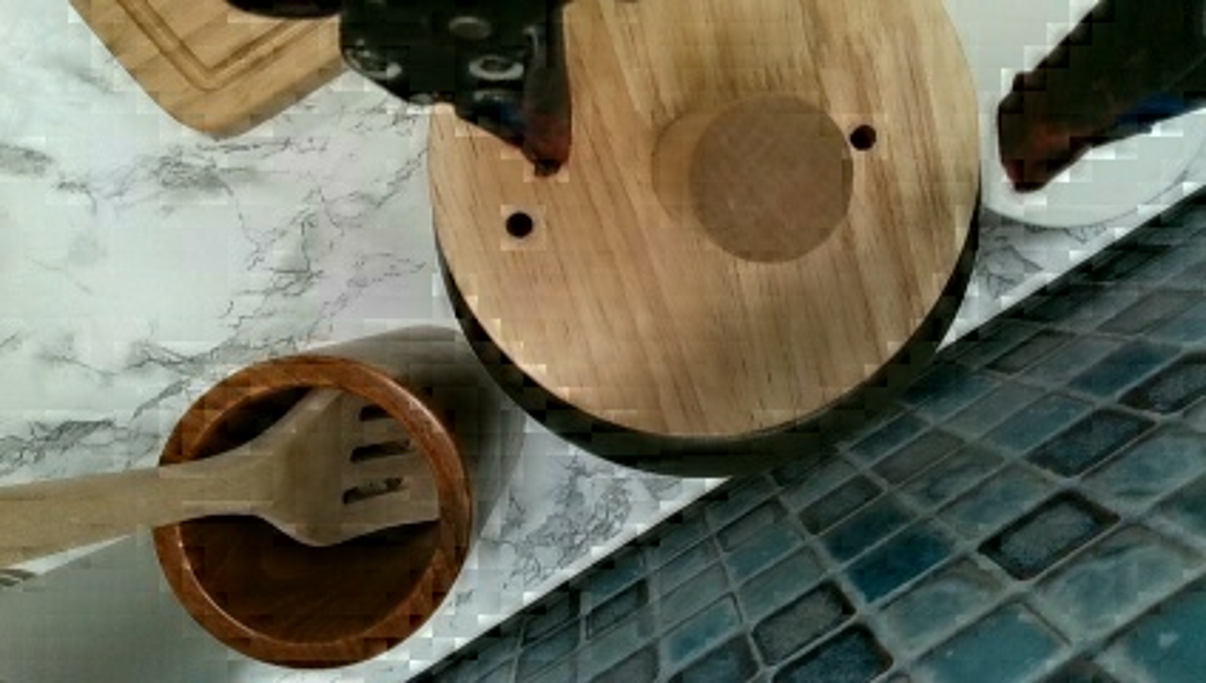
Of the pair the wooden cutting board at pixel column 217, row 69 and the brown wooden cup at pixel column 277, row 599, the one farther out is the wooden cutting board.
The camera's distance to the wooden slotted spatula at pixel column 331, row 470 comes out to 12 in.
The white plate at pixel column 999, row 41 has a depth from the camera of 13 in.
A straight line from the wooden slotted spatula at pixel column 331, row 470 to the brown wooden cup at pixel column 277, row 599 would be 2 in long.
